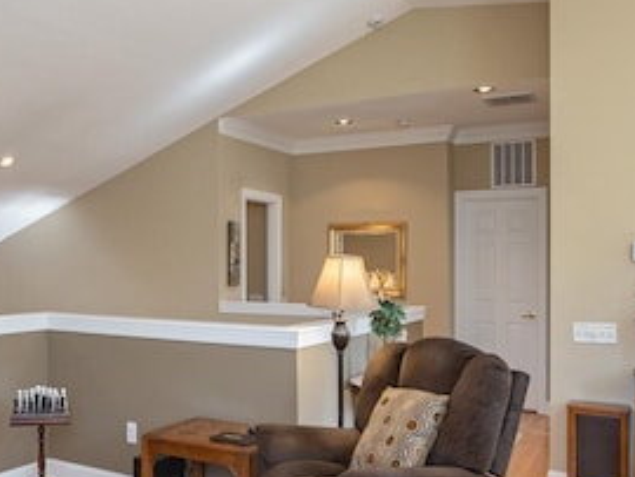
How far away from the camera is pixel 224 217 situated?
6.27m

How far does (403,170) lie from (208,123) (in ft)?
6.98

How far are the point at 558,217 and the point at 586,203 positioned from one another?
0.17 m

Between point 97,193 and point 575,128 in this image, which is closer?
point 575,128

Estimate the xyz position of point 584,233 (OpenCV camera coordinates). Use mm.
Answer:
(1537, -17, 4804)

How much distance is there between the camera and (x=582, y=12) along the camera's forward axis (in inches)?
189

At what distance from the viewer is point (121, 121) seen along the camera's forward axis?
5294mm

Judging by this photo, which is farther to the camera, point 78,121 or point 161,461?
point 78,121

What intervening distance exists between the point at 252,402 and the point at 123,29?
223 cm

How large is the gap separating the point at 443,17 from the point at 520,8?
515 mm

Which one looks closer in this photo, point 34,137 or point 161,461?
point 161,461

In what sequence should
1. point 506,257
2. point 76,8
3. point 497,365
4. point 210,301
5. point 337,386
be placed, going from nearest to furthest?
1. point 497,365
2. point 76,8
3. point 337,386
4. point 210,301
5. point 506,257

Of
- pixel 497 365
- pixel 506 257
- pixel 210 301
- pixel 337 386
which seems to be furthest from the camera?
pixel 506 257

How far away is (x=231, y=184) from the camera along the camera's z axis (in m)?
6.44

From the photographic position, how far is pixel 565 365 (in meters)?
4.83

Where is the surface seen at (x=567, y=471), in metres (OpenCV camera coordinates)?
(1.43, 1.39, 4.68)

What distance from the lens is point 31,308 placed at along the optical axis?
21.6ft

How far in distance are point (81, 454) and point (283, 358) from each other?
154cm

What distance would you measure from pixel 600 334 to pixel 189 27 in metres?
3.08

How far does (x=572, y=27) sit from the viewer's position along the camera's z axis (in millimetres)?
4801

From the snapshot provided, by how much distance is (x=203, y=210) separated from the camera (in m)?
6.19

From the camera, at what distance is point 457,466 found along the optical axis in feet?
9.77

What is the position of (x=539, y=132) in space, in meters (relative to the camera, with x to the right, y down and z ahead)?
(1.95, -0.96, 7.32)
